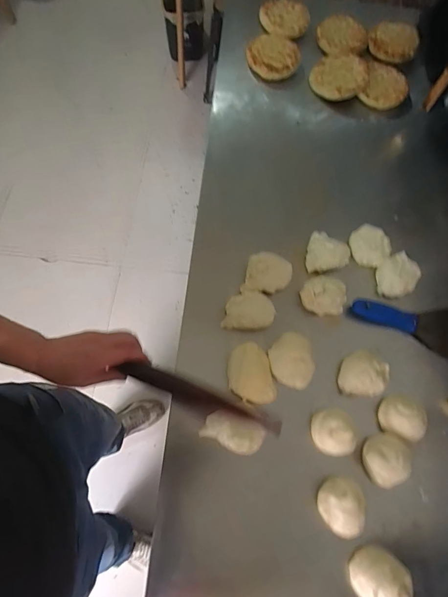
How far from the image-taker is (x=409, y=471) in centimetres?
53.7

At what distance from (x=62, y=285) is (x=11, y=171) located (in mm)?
748

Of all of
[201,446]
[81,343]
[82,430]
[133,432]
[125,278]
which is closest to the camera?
[81,343]

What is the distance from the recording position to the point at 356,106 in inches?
33.16

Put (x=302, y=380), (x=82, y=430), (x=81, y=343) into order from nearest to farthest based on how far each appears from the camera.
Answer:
(x=81, y=343) → (x=302, y=380) → (x=82, y=430)

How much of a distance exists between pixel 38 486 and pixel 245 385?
0.31 metres

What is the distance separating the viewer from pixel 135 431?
1.39 m

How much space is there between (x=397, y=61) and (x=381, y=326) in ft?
2.28

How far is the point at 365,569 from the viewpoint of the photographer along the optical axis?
1.650ft

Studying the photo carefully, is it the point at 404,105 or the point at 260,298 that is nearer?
the point at 260,298

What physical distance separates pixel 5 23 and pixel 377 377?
9.273 feet

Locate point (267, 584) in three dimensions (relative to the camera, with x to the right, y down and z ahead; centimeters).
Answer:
(8.1, 53.3, 66.3)

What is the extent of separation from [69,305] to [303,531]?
1471 mm

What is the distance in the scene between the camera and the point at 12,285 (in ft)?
5.72

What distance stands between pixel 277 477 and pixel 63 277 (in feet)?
4.66

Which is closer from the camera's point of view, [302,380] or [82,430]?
[302,380]

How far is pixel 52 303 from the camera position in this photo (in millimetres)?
1776

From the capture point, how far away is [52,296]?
5.833ft

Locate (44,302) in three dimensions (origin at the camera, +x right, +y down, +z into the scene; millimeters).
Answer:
(-892, 21, 1774)

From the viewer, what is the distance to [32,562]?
38.4 cm

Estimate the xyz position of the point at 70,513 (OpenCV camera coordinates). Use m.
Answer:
(-0.180, 0.253, 0.418)

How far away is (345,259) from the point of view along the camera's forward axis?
687mm
